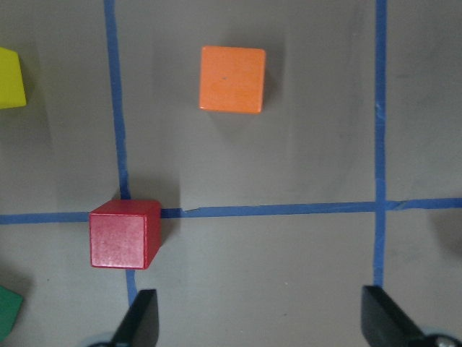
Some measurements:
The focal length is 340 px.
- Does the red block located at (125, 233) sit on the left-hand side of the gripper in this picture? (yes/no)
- Yes.
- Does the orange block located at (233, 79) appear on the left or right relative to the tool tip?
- Left.
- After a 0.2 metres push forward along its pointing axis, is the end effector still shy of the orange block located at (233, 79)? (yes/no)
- No.
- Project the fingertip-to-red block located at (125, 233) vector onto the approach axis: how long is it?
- About 0.121 metres.
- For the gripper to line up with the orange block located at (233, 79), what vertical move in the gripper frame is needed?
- Up 0.119 metres.
